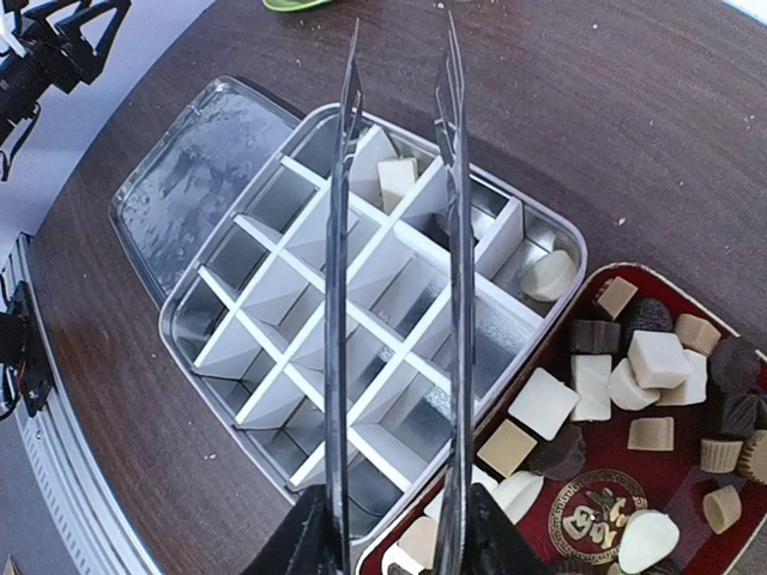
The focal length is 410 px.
How far do the fingertips need to slide left or right to match up with the tray at column 669, row 479? Answer: 5.8 inches to the right.
Tell me how much farther the gripper must advance to line up with the chocolate at column 597, row 338. Answer: 3.6 inches.
What's the forward offset of the tray at column 669, row 479 from the fingertips along the tool axis? Answer: 1.8 inches.
What lateral offset do the fingertips have to make up to be aligned with the chocolate at column 597, row 338? Answer: 3.9 inches to the right.
Compute the up-down displacement of the tray at column 669, row 479 from the gripper's pointing axis in the gripper frame. Answer: 2.9 inches down.
